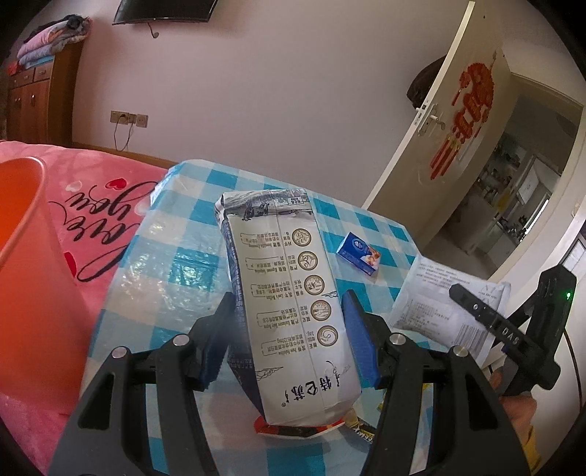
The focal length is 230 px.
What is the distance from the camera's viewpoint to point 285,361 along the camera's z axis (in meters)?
0.094

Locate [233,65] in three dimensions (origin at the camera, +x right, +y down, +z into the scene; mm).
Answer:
(-328, -1014, 997)

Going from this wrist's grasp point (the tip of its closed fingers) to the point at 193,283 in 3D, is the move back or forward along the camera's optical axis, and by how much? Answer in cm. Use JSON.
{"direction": "forward", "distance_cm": 10.7}

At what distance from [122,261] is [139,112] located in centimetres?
149.7

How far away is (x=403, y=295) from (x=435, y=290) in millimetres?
40

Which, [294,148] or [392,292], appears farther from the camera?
[294,148]

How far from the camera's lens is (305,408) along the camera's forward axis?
0.086 meters

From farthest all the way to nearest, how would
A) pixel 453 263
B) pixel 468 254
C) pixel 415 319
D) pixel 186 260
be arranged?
pixel 468 254, pixel 453 263, pixel 186 260, pixel 415 319

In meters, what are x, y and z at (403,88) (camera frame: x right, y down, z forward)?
(0.737, -0.981, 1.086)

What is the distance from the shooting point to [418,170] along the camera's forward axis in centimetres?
113.4

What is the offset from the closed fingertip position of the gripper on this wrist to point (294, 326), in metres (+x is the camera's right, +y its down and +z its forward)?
(0.003, 0.007, -0.027)

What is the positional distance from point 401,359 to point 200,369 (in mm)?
70

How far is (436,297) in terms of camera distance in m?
0.208

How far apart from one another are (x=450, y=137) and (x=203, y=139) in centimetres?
156.8

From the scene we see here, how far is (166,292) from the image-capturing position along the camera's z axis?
21.5cm

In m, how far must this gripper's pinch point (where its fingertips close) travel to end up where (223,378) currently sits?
0.123

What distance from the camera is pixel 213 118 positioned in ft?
3.983

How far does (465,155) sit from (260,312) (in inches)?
69.65

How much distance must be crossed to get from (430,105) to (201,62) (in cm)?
130.2

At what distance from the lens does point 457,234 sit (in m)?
3.035

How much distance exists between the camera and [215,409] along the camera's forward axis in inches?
5.89

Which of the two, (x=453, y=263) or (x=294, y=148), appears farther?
(x=453, y=263)

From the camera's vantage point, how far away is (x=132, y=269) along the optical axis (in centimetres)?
21.2

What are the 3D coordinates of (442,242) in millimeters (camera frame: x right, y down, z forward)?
(2253, 49, 2762)

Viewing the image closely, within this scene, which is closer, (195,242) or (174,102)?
(195,242)

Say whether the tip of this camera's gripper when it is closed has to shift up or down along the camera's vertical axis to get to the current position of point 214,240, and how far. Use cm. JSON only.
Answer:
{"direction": "up", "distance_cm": 3.3}

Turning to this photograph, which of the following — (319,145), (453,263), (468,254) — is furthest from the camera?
(468,254)
